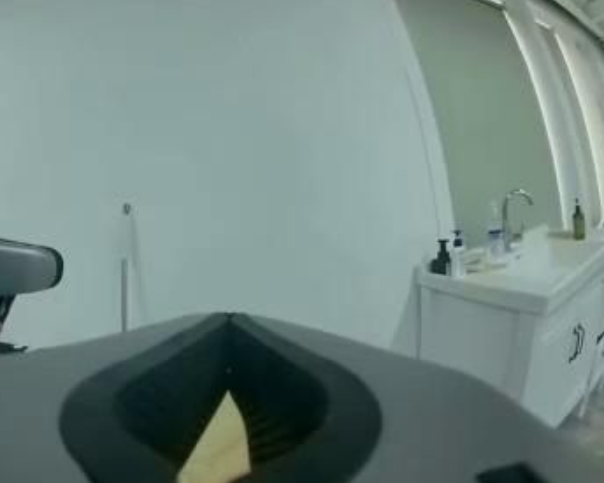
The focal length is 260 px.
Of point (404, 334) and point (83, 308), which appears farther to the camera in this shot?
point (404, 334)

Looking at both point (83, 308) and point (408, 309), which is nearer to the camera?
point (83, 308)

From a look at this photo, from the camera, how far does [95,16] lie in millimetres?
574

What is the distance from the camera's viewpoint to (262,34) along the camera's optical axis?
0.771 meters

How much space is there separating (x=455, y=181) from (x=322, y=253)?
776 millimetres

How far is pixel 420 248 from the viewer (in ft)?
3.223

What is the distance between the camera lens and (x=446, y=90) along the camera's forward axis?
3.854 feet

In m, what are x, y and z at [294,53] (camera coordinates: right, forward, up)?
(0.000, 0.810, 0.666)

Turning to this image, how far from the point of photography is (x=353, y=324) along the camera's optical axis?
3.008 ft

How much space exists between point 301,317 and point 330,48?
96.3 cm

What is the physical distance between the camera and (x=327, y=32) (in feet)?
2.771

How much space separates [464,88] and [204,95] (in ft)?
4.396

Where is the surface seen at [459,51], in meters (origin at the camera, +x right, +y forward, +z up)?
(0.962, 1.228, 1.007)

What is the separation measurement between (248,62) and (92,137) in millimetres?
600

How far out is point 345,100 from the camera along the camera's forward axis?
2.862 ft

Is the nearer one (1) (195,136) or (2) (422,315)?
(1) (195,136)

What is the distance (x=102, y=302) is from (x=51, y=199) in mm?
384

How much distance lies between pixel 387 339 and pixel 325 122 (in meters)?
0.787

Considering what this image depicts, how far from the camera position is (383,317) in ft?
3.114

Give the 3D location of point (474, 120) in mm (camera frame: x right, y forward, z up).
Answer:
(935, 1236, 579)

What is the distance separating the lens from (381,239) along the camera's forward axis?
3.055 feet
